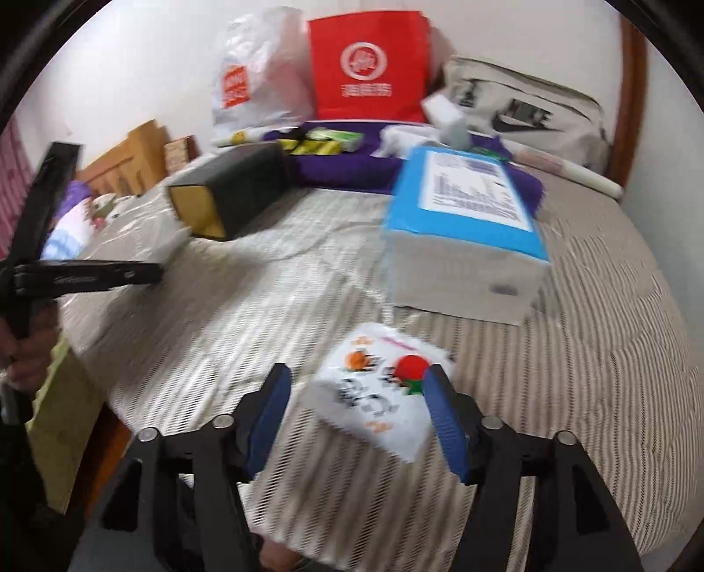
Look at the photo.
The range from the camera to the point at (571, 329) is 14.9 centimeters.
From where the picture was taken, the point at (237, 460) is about 6.1 centimeters away.
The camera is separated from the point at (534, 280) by 12.5 centimeters.
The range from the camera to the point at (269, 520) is 9.2 centimeters.
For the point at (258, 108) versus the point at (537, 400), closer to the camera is the point at (537, 400).
